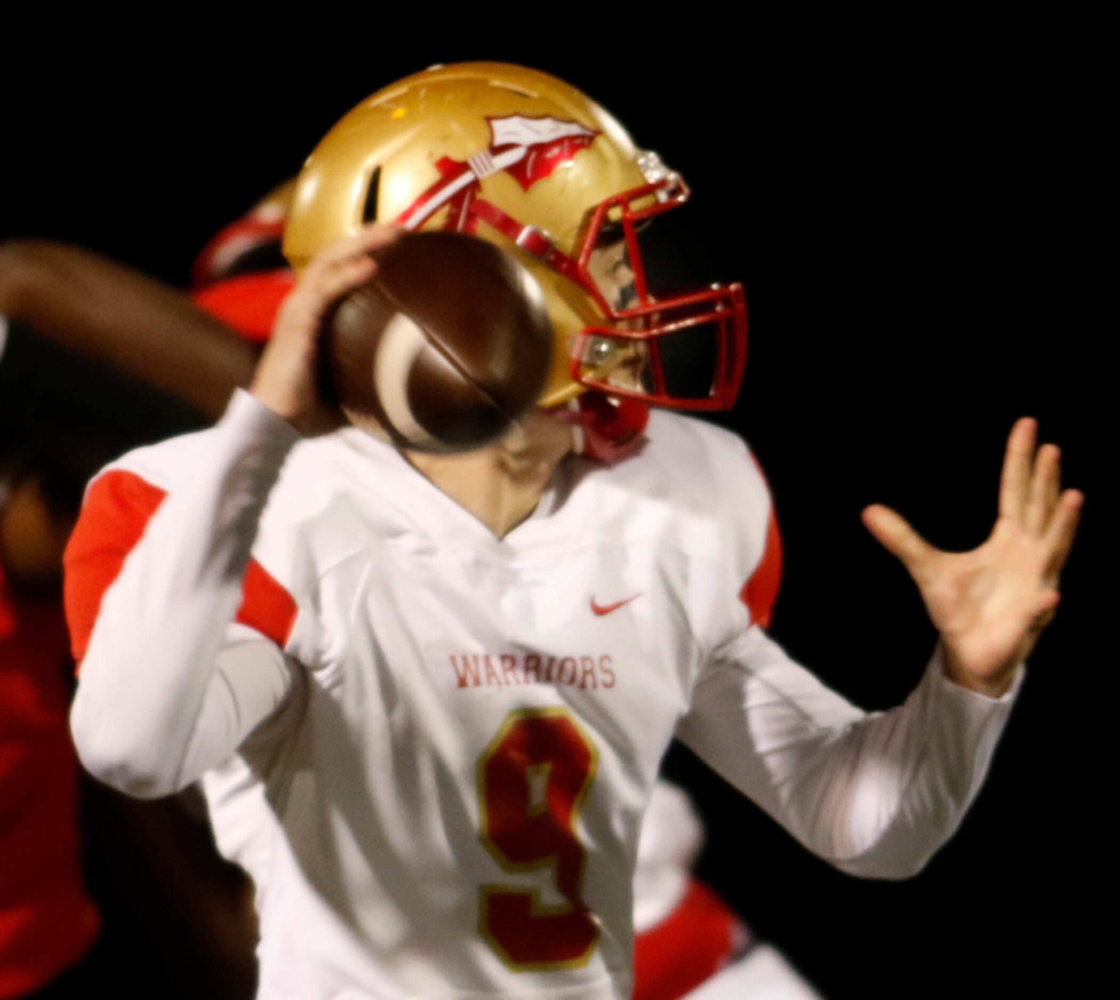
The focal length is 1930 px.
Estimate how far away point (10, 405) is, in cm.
193.8
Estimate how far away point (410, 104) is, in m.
1.590
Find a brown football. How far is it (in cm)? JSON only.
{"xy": [440, 343], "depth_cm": 132.0}
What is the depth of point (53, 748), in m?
1.996
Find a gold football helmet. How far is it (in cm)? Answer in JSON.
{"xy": [529, 211], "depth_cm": 159.2}
